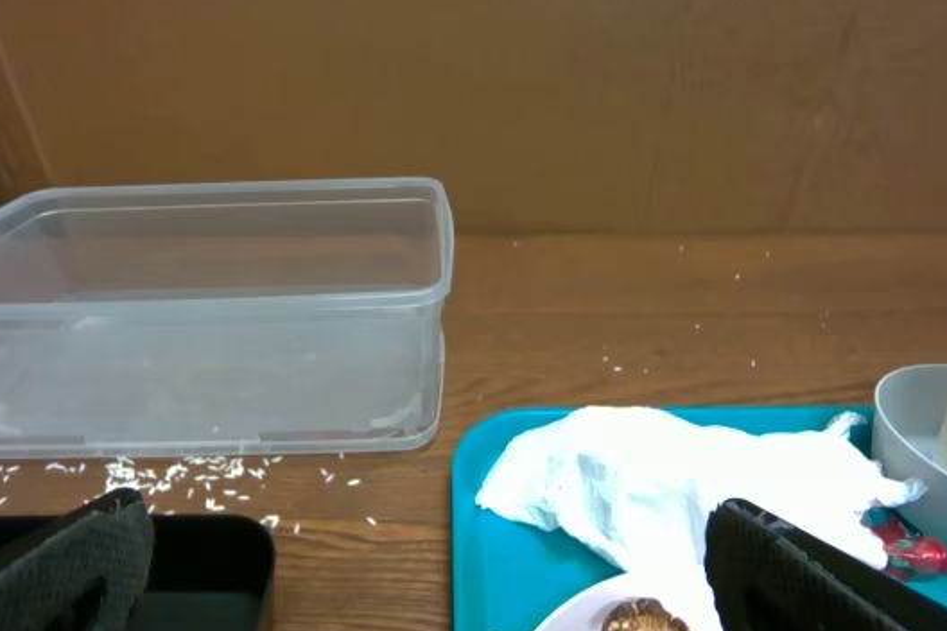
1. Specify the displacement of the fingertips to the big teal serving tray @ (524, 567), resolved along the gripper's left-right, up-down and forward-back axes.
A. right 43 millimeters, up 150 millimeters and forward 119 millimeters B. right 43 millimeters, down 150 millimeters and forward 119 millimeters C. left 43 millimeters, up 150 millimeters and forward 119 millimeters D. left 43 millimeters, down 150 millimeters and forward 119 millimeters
B
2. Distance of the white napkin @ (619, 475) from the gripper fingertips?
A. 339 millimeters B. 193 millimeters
B
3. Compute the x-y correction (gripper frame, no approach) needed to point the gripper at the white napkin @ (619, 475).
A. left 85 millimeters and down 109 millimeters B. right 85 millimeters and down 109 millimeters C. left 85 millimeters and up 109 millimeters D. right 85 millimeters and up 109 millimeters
B
